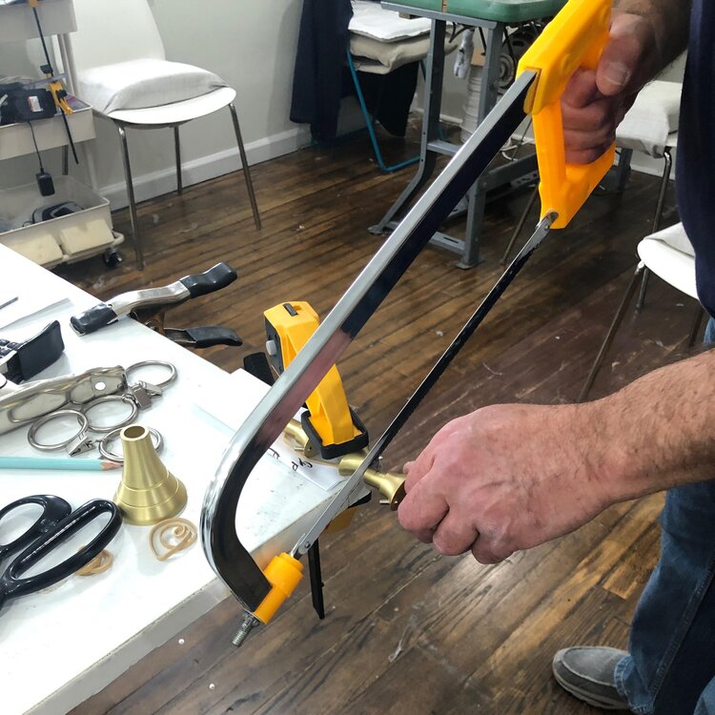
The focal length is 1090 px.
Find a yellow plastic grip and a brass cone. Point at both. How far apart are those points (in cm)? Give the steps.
Yellow plastic grip: pixel (330, 384), depth ≈ 75.7 cm
Brass cone: pixel (146, 481), depth ≈ 72.7 cm
Offset across the image ≈ 13.8 cm
Depth offset = 75.7 - 72.7 = 3.0 cm
Straight-line distance = √(offset across the image² + depth offset²) = √(13.8² + 3.0²) = 14.1 cm
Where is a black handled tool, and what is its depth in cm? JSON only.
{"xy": [153, 299], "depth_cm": 92.3}
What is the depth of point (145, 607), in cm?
68.8
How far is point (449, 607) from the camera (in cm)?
118.3
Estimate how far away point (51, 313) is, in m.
0.939
